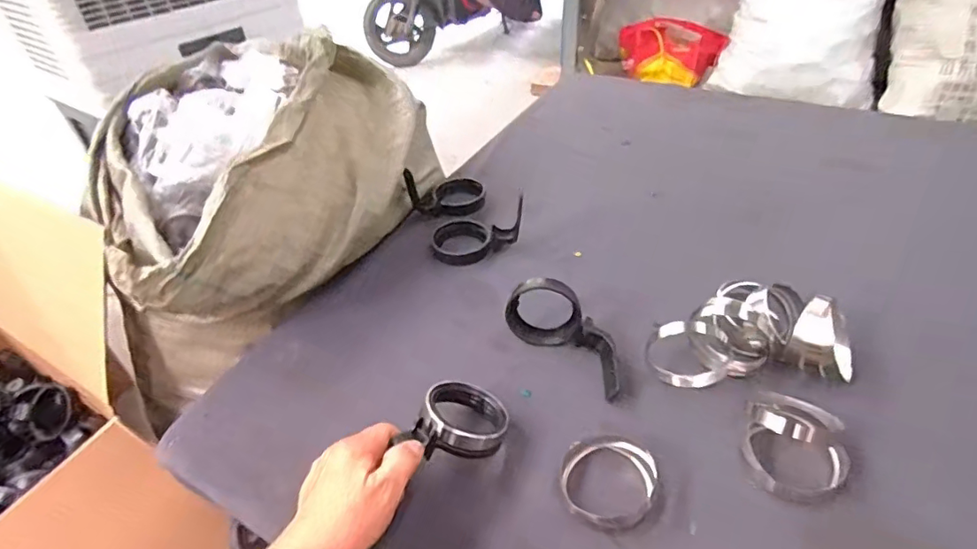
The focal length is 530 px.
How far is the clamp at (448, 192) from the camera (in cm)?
69.8
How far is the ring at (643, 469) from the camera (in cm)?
40.3
